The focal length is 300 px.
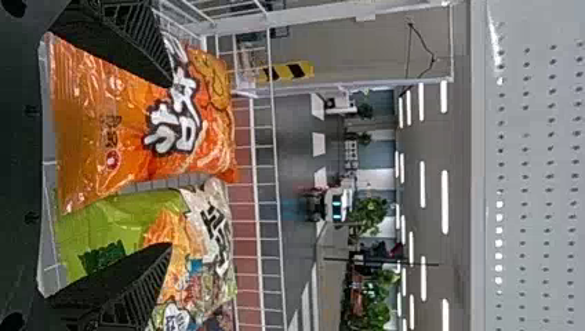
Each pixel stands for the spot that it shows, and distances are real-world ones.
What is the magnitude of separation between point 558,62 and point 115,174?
45.2cm

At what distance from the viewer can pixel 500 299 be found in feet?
1.198

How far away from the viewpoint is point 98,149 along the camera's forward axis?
19.9 cm

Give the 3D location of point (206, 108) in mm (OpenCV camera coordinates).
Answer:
(-87, -56, 301)

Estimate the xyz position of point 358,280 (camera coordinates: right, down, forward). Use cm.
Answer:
(197.6, 352.2, 900.8)

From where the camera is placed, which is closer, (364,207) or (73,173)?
(73,173)

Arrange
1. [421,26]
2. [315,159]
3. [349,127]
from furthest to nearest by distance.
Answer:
[349,127]
[315,159]
[421,26]

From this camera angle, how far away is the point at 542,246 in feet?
1.149

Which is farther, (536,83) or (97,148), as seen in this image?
(536,83)

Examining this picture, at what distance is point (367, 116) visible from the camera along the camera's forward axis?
1096.9 cm

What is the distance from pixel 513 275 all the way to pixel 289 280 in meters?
4.482

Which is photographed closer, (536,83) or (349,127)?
(536,83)

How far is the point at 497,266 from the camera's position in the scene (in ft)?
1.188

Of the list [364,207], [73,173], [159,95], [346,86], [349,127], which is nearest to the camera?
[73,173]

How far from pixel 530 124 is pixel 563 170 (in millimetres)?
64

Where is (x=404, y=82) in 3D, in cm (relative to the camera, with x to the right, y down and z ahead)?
(56.9, -41.7, 151.0)

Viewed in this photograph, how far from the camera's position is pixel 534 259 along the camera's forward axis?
1.159 feet

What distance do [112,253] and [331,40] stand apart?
199.6 cm

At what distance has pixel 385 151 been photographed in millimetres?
9798

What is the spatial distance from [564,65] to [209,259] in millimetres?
444

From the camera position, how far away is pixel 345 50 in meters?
1.953

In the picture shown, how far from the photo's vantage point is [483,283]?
364mm
